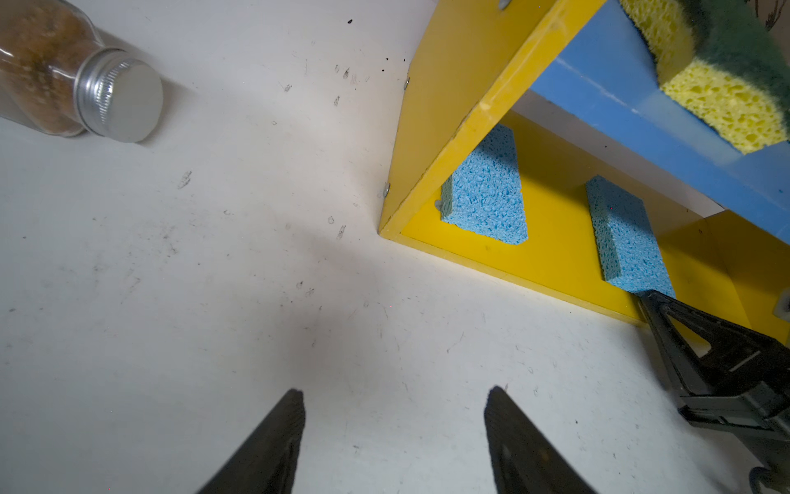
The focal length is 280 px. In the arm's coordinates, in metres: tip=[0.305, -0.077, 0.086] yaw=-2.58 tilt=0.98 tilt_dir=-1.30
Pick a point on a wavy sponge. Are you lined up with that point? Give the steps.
Wavy sponge: pixel (722, 69)
Where the gripper would land if it went straight down: (337, 396)
Gap right in the image ≈ 0.108 m
Gap up in the image ≈ 0.109 m
Image right, in the arm's axes = (cos(yaw), sin(yaw)) = (cos(-2.58), sin(-2.58)) = (-0.846, -0.533)
Image up, in the arm's axes = (-sin(yaw), cos(yaw)) = (0.533, -0.846)
Move = gap right × image right + gap up × image up = 0.108 × (-0.846, -0.533) + 0.109 × (0.533, -0.846) = (-0.033, -0.150) m
Target = tip + move = (0.305, -0.077) + (-0.033, -0.150) = (0.272, -0.227) m
Length of the move = √((-0.033)² + (-0.150)²) = 0.154 m
Lined up (within 0.02 m)? 0.154 ≥ 0.02, so no
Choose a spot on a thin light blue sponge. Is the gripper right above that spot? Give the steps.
Thin light blue sponge: pixel (632, 263)
Where the gripper would land if it went straight down: (337, 396)
Gap right in the image ≈ 0.275 m
Gap up in the image ≈ 0.103 m
Image right, in the arm's axes = (cos(yaw), sin(yaw)) = (cos(-2.58), sin(-2.58)) = (-0.846, -0.533)
Image up, in the arm's axes = (-sin(yaw), cos(yaw)) = (0.533, -0.846)
Move = gap right × image right + gap up × image up = 0.275 × (-0.846, -0.533) + 0.103 × (0.533, -0.846) = (-0.178, -0.234) m
Target = tip + move = (0.305, -0.077) + (-0.178, -0.234) = (0.127, -0.311) m
Length of the move = √((-0.178)² + (-0.234)²) = 0.294 m
Lined up (within 0.02 m)? 0.294 ≥ 0.02, so no
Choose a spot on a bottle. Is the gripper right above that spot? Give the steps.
Bottle: pixel (75, 85)
Where the gripper would land if it went straight down: (337, 396)
Gap right in the image ≈ -0.142 m
Gap up in the image ≈ 0.122 m
Image right, in the arm's axes = (cos(yaw), sin(yaw)) = (cos(-2.58), sin(-2.58)) = (-0.846, -0.533)
Image up, in the arm's axes = (-sin(yaw), cos(yaw)) = (0.533, -0.846)
Move = gap right × image right + gap up × image up = -0.142 × (-0.846, -0.533) + 0.122 × (0.533, -0.846) = (0.185, -0.028) m
Target = tip + move = (0.305, -0.077) + (0.185, -0.028) = (0.490, -0.105) m
Length of the move = √(0.185² + (-0.028)²) = 0.187 m
Lined up (within 0.02 m)? 0.187 ≥ 0.02, so no
